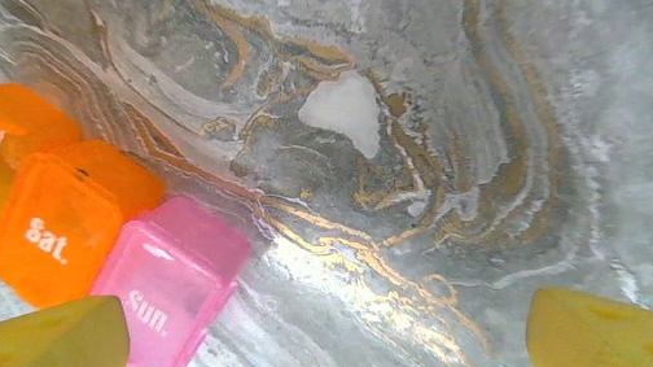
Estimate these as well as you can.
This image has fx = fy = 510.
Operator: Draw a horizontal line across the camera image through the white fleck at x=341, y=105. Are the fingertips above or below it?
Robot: below
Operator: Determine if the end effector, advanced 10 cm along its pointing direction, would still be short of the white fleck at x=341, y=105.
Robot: no
